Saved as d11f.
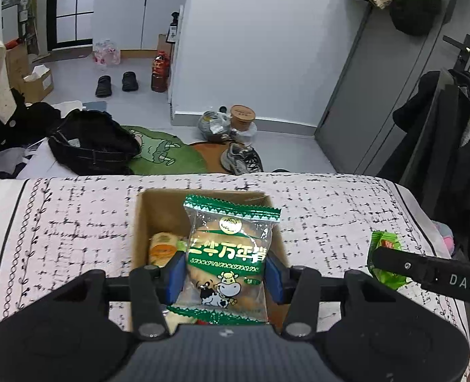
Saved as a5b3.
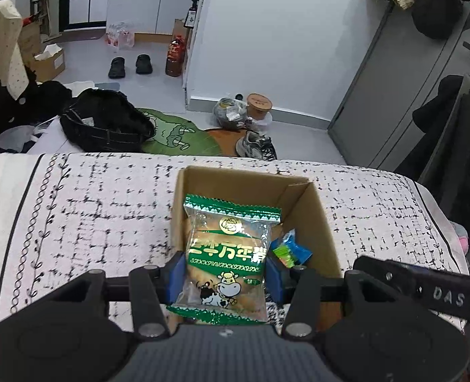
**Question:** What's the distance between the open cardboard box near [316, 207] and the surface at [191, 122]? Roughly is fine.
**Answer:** I'd say 1.10 meters.

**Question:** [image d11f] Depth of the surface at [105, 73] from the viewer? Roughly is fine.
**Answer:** About 1.70 meters.

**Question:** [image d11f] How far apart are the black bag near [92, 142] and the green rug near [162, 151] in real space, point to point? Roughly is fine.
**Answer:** 0.38 meters

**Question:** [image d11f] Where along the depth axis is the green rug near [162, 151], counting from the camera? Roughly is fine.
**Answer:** 1.17 meters.

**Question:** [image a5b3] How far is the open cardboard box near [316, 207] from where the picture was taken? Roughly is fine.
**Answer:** I'd estimate 0.28 meters.

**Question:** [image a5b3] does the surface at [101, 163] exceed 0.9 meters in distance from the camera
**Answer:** no

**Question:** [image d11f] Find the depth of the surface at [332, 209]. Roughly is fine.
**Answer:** 0.45 meters.

